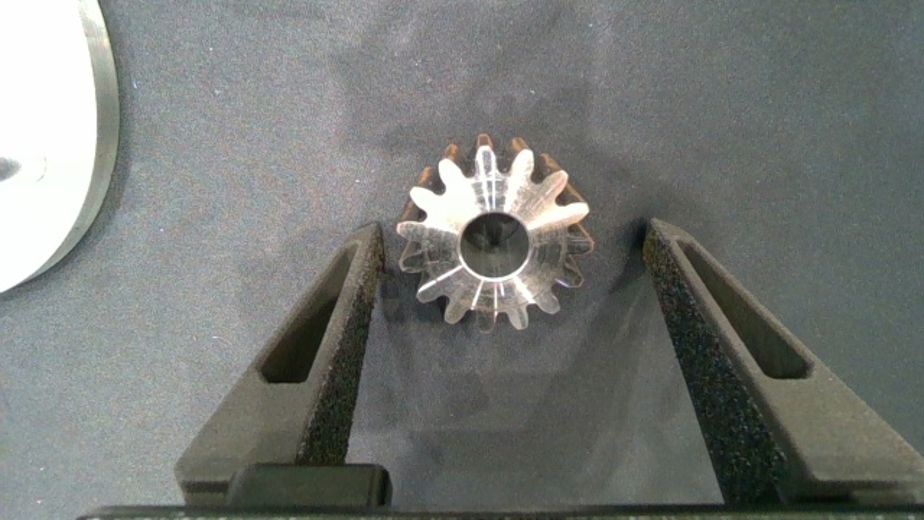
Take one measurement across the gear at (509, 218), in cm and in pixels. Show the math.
True size ≈ 4.1 cm
Edges: (442, 295), (557, 165)
Size in pixels = √((557 - 442)² + (295 - 165)²) = 174 px
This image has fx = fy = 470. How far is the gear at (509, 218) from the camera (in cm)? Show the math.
Distance = focal length × true size / size in pixels = 470 × 4.1 / 174 = 11.1 cm
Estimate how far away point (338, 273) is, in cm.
10.1
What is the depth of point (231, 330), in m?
0.134
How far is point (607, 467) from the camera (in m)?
0.148
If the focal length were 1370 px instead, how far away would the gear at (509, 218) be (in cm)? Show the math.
Distance = focal length × true size / size in pixels = 1370 × 4.1 / 174 = 32.3 cm
